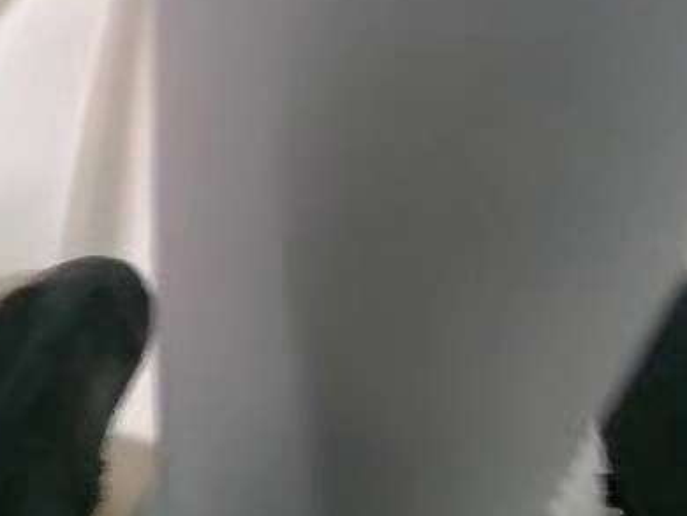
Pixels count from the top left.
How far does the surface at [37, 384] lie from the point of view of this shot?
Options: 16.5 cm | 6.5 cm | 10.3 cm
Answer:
6.5 cm
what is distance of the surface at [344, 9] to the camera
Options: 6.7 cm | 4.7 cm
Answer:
4.7 cm
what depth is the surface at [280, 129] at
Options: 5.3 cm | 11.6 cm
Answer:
5.3 cm
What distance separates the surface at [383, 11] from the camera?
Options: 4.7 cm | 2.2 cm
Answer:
4.7 cm
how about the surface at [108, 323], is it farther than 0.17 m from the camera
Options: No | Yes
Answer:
No
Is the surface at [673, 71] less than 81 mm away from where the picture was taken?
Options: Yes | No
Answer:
Yes
